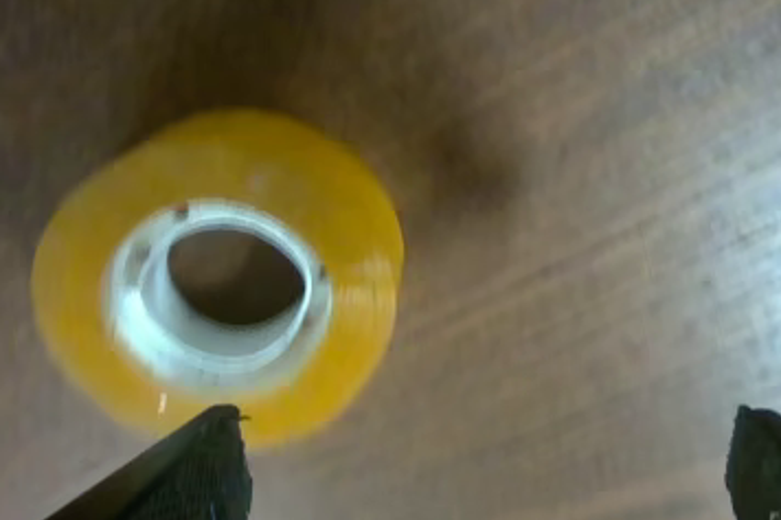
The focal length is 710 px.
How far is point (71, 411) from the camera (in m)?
0.140
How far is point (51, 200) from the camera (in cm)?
12.5
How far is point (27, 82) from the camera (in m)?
0.118
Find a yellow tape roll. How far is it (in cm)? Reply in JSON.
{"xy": [240, 172], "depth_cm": 10.5}
